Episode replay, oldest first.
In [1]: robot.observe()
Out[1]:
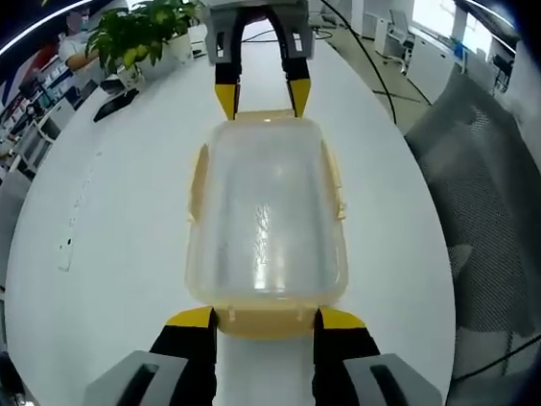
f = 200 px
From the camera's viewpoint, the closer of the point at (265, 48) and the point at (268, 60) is the point at (268, 60).
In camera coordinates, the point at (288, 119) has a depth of 20 centimeters.
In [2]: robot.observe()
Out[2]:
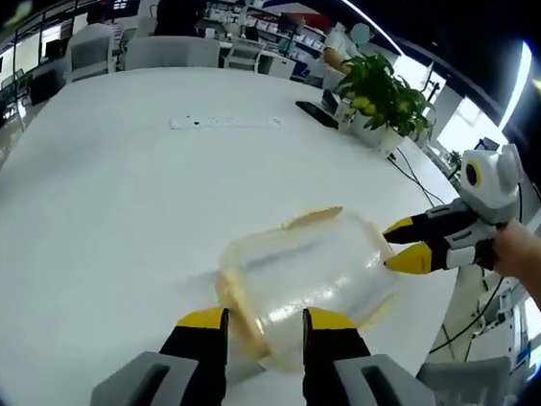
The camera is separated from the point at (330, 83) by 119 centimeters.
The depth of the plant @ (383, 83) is 50 centimeters.
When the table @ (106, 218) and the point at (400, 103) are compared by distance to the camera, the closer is the table @ (106, 218).
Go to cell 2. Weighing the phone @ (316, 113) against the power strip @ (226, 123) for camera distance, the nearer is the power strip.
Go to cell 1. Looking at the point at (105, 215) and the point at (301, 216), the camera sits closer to the point at (301, 216).
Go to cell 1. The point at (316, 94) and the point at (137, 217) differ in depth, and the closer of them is the point at (137, 217).
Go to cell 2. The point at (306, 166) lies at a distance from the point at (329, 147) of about 16 centimeters.
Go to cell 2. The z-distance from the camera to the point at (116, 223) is 18 centimeters.
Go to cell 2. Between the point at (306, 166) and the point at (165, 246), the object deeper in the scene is the point at (306, 166).
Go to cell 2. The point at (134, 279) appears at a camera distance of 16 centimeters.
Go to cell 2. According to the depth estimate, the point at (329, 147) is 50 centimeters from the camera.
